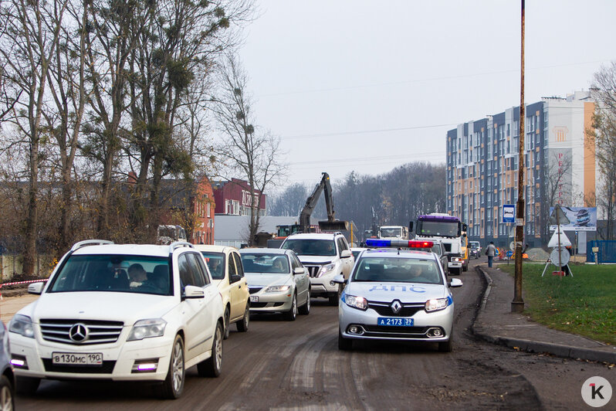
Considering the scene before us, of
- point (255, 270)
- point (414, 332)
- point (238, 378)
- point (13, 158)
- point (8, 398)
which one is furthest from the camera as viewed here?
point (13, 158)

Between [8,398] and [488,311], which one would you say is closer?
[8,398]

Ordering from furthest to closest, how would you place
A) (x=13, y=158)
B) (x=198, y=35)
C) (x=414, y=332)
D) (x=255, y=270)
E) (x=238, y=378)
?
(x=198, y=35) → (x=13, y=158) → (x=255, y=270) → (x=414, y=332) → (x=238, y=378)

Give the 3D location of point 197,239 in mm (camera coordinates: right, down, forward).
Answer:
(-9564, 2899, 64438)

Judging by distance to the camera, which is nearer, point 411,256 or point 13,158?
point 411,256

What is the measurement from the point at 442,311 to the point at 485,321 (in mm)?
5024

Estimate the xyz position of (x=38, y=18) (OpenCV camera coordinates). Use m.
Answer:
(-9.86, -6.86, 27.34)

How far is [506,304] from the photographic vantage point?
811 inches

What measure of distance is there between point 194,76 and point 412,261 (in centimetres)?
2281

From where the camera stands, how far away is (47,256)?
1102 inches

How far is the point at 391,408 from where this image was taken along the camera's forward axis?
24.7 feet

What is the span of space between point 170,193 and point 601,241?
36.6 meters

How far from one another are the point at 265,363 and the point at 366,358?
163cm

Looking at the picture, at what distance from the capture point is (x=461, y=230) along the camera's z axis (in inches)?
1781

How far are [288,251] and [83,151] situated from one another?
1538cm

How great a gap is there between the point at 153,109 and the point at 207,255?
2257 cm

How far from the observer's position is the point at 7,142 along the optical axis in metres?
26.8

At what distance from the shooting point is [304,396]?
8.05 metres

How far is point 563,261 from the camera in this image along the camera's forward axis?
2555 centimetres

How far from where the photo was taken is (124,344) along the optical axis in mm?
7219

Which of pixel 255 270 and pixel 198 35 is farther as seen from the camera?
pixel 198 35

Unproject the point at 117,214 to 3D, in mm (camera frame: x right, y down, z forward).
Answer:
(-7569, 353, 29688)

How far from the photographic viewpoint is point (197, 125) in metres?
40.2
